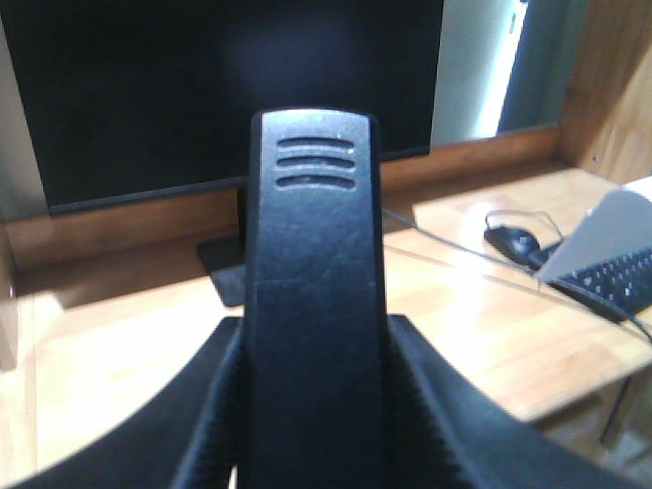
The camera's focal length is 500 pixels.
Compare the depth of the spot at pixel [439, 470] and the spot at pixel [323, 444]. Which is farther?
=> spot at pixel [323, 444]
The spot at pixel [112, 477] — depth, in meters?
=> 0.061
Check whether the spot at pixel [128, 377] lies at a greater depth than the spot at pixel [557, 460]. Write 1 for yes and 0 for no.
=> 1
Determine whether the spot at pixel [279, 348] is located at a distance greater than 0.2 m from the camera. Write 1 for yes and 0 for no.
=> 0
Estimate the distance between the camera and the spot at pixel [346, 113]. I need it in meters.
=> 0.115
